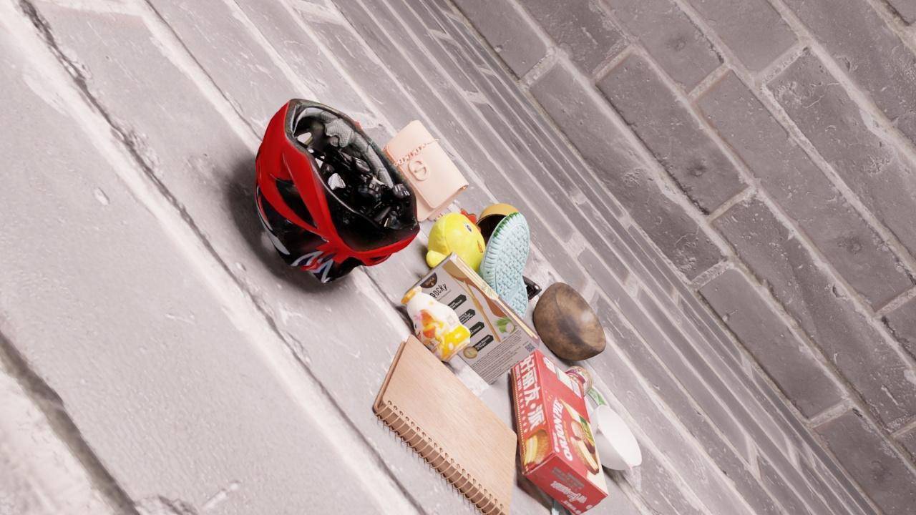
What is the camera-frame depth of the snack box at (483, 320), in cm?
96.6
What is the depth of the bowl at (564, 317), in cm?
129.4
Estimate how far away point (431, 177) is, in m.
1.18
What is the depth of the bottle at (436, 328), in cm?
91.9
